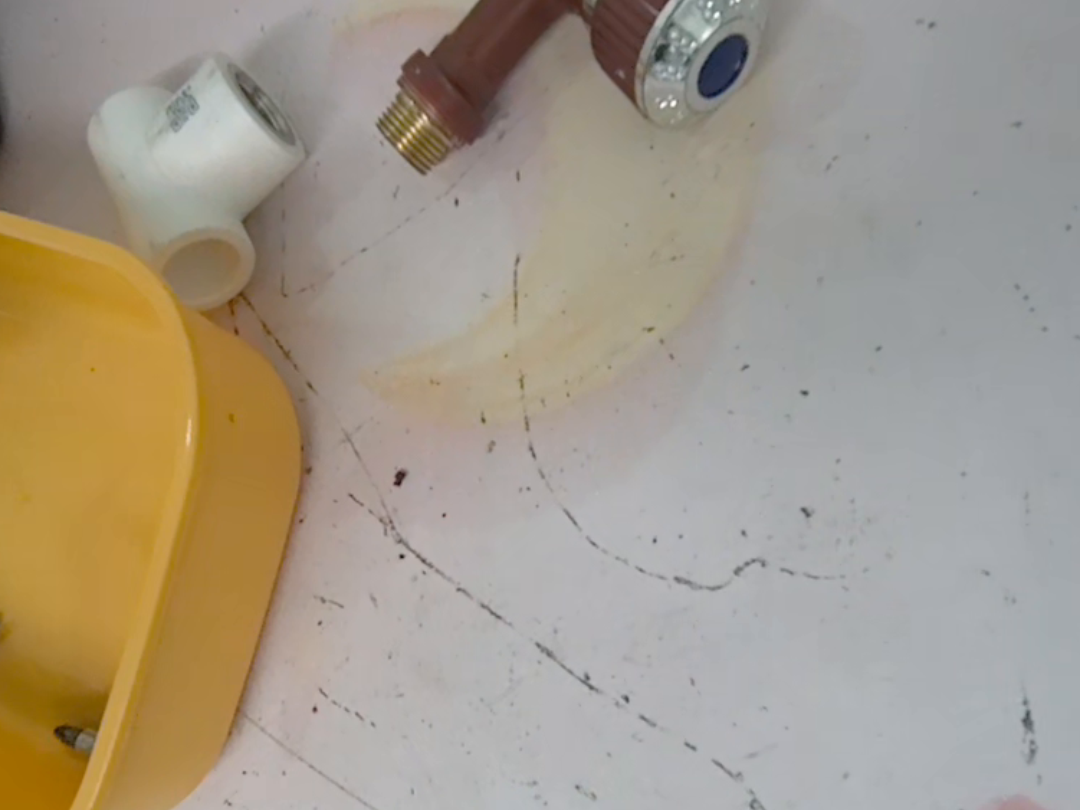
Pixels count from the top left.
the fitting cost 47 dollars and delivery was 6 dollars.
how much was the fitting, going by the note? 47 dollars
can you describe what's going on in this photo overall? a white pipe fitting and a brownish-red tap with a clear, blue-centred knob are lying on a pale surface covered in dark scratches and specks. part of a yellow bin is on the left, with a small dark-tipped object inside it. there's also a faded yellowish curved mark on the surface.
Can you estimate how wide the white pipe tee located at 200,166 actually is (millimeters)? Roughly is fine. Answer in JSON. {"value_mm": 58}
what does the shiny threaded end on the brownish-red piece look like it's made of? it looks like brass or some other gold-coloured metal.
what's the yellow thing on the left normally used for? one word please storage
